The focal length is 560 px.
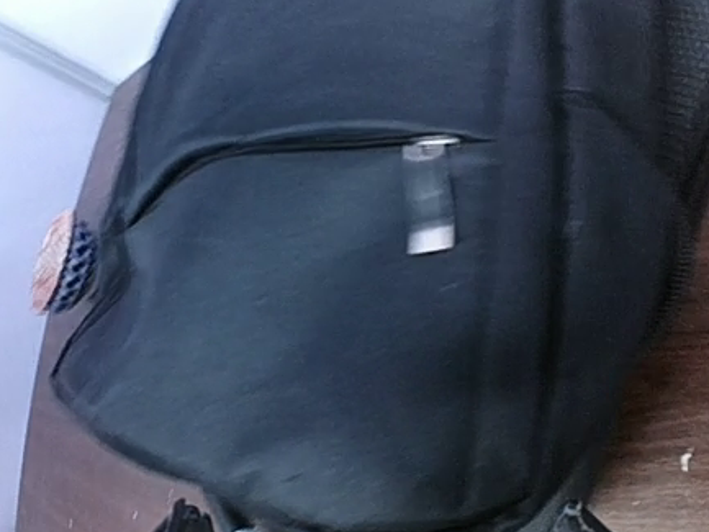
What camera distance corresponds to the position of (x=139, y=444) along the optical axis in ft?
0.589

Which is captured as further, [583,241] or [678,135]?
[678,135]

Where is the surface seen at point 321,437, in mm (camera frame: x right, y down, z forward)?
(-8, 44, 137)

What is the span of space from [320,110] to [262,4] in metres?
0.082

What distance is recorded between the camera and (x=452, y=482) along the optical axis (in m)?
0.121

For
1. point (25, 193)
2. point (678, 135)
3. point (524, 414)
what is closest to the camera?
point (524, 414)

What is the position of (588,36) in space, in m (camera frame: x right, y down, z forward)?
(0.066, -0.065, 0.139)

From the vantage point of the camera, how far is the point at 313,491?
0.136 meters

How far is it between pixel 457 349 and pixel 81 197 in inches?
28.38

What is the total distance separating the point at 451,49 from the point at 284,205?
0.215 ft

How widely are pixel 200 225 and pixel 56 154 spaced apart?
0.704 m

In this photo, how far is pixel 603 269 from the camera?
0.422ft

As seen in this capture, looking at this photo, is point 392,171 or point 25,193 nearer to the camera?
point 392,171

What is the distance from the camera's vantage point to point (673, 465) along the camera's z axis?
172 millimetres

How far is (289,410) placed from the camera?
0.144 metres

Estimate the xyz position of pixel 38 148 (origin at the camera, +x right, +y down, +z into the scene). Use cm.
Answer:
(-47.3, -17.0, 72.5)

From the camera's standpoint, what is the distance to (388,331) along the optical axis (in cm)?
13.4

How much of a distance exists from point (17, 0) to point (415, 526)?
82.5 centimetres

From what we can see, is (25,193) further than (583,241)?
Yes

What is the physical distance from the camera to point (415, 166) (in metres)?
0.138

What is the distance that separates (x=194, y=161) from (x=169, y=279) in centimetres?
4.5

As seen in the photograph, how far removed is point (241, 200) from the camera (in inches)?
6.89

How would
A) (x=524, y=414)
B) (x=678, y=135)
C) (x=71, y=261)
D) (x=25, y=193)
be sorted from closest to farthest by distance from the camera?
1. (x=524, y=414)
2. (x=678, y=135)
3. (x=71, y=261)
4. (x=25, y=193)
